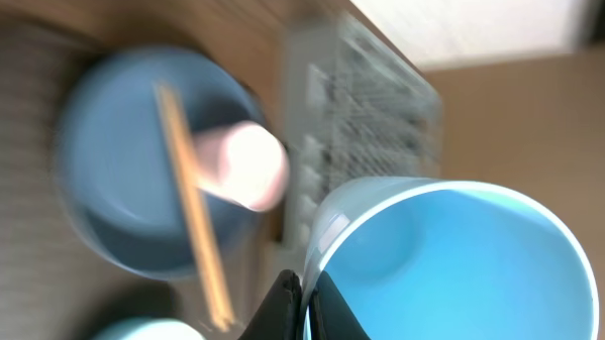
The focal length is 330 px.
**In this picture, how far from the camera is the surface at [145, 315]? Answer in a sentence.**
The estimated depth of the surface at [145, 315] from the camera is 32.5 cm.

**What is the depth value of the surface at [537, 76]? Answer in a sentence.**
From the lens, the surface at [537, 76] is about 81.9 cm away.

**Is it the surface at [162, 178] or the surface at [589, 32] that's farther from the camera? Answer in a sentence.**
When the surface at [162, 178] and the surface at [589, 32] are compared by camera distance, the farther is the surface at [589, 32].

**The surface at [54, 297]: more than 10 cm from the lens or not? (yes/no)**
Yes.

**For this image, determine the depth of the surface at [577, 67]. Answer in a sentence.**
The surface at [577, 67] is at a depth of 77.8 cm.

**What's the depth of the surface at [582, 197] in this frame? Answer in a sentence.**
The depth of the surface at [582, 197] is 76.3 cm.

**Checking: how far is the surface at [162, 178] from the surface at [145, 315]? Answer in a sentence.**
Measured point to point, the surface at [162, 178] and the surface at [145, 315] are 13.9 cm apart.

